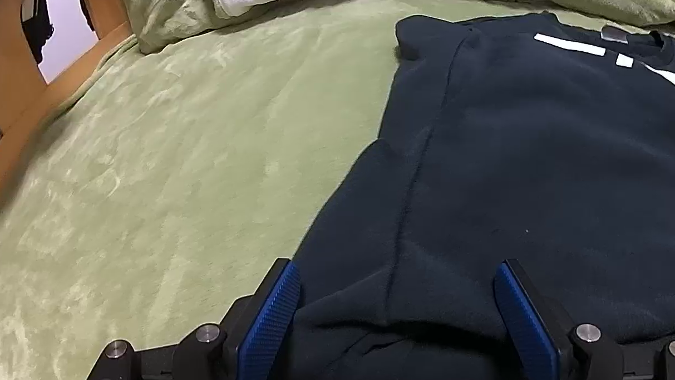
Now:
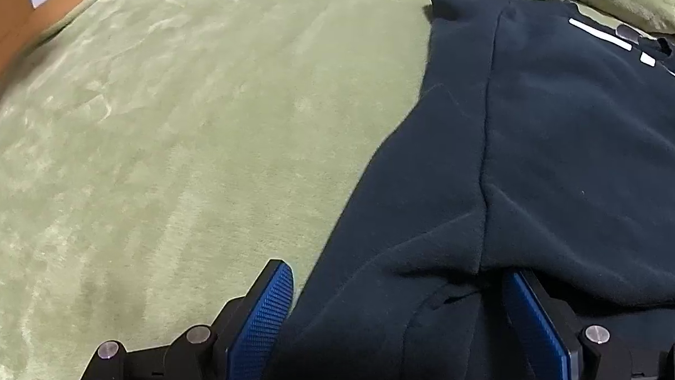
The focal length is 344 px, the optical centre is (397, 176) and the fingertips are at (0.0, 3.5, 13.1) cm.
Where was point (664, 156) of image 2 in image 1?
[648, 169]
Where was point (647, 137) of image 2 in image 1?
[624, 151]
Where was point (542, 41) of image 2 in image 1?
[500, 68]
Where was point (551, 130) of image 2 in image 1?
[492, 168]
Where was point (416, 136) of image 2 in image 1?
[354, 192]
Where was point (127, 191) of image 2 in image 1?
[131, 255]
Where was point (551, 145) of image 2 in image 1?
[491, 186]
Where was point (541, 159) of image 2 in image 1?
[476, 200]
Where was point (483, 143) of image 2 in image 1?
[408, 197]
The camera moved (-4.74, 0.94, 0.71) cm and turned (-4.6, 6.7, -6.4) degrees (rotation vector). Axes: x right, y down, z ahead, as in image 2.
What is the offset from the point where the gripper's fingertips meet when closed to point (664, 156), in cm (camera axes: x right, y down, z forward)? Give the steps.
In image 1: (648, 169)
Lens distortion: too large to triangulate
Estimated depth ~ 16.1 cm
Right of the camera ~ 16.1 cm
Down from the camera ~ -1.2 cm
Offset = (right, down, depth) - fingertips = (16.1, -1.2, 16.1) - (0.0, 3.5, 13.1) = (16.1, -4.7, 3.0) cm
Between the fingers? no
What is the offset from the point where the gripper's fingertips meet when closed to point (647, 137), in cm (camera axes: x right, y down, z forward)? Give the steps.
In image 1: (624, 151)
Lens distortion: too large to triangulate
Estimated depth ~ 16.5 cm
Right of the camera ~ 15.0 cm
Down from the camera ~ -2.4 cm
Offset = (right, down, depth) - fingertips = (15.0, -2.4, 16.5) - (0.0, 3.5, 13.1) = (15.0, -5.9, 3.4) cm
Between the fingers? no
